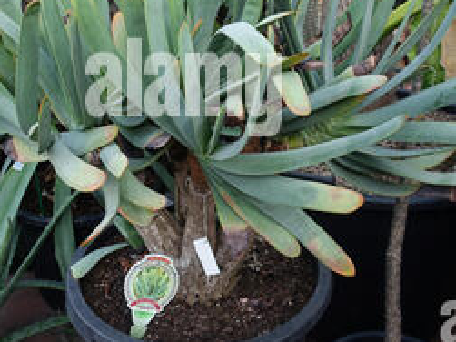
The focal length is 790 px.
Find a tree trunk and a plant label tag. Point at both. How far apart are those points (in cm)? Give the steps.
Tree trunk: pixel (393, 317), depth ≈ 136.4 cm
Plant label tag: pixel (149, 290), depth ≈ 131.1 cm
Gap across the image ≈ 42.3 cm
Depth gap = 136.4 − 131.1 = 5.3 cm
Total distance = √(gap across the image² + depth gap²) = √(42.3² + 5.3²) = 42.6 cm
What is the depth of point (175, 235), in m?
1.37
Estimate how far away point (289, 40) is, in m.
1.18
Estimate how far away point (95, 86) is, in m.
1.11
